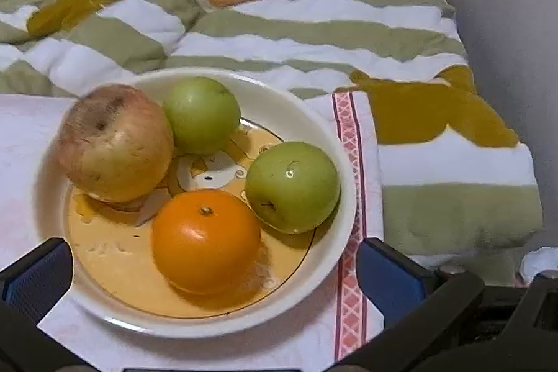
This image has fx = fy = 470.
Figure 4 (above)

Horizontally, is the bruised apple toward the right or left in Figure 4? left
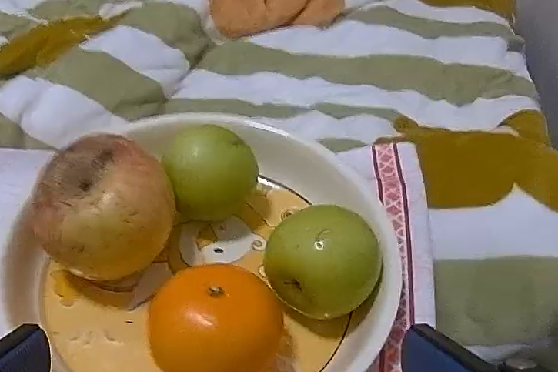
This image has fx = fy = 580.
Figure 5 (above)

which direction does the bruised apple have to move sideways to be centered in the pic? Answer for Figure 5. right
